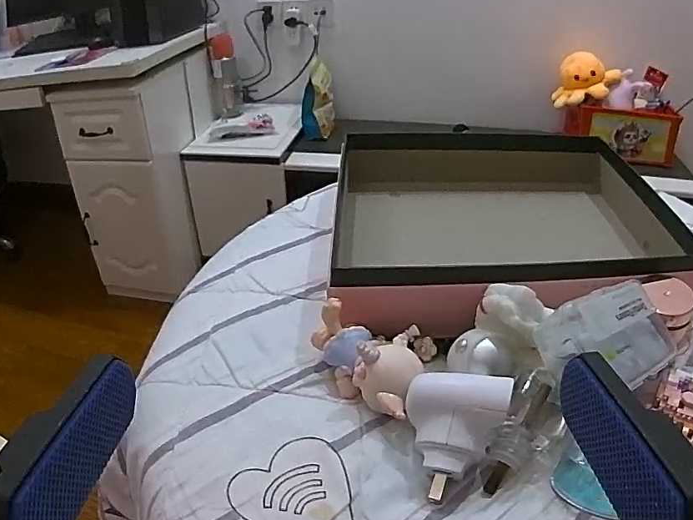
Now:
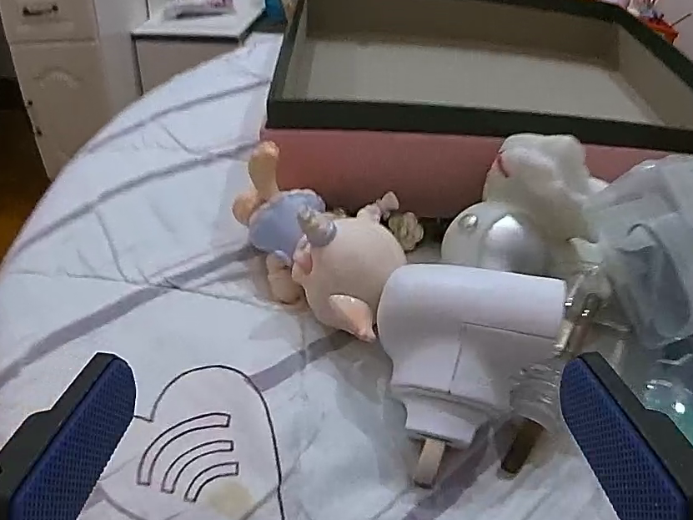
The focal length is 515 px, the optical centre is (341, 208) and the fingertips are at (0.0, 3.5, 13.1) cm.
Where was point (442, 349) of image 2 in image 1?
[443, 420]
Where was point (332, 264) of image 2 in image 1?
[378, 374]
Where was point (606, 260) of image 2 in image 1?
[549, 362]
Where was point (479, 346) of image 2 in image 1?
[464, 419]
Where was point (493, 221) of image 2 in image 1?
[477, 343]
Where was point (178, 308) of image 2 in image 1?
[279, 403]
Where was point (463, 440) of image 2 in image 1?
[457, 472]
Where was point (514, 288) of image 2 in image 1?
[486, 384]
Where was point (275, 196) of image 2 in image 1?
[339, 331]
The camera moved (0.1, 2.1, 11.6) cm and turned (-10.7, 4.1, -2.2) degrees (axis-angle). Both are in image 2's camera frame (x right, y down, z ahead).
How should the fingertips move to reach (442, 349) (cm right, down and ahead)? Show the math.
In image 1: (443, 420)
Lens distortion: too large to triangulate
Depth ≈ 14.1 cm
Right of the camera ≈ 2.9 cm
Down from the camera ≈ 4.0 cm
From the fingertips = (right, down, depth) - fingertips = (2.9, 4.0, 14.1) - (0.0, 3.5, 13.1) = (2.9, 0.5, 1.0) cm
Is that point where the fingertips would close? maybe
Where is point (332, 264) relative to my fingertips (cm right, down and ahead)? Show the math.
In image 1: (378, 374)
Lens distortion: small
With the camera's turn undone = (378, 374) rotated by (10.7, -4.1, 2.2) degrees = (336, 273)
Shift in y = 273 - 264 = 9 px, too small to triangulate
Depth ≈ 17.4 cm
Right of the camera = (x - centre x) · depth / focal length = (332 - 341) · 17.4 / 515 = -0.3 cm
Down from the camera = (y - centre y) · depth / focal length = (264 - 208) · 17.4 / 515 = 1.9 cm
From the fingertips = (right, down, depth) - fingertips = (-0.3, 1.9, 17.4) - (0.0, 3.5, 13.1) = (-0.3, -1.6, 4.3) cm
Is that point where the fingertips would close? no
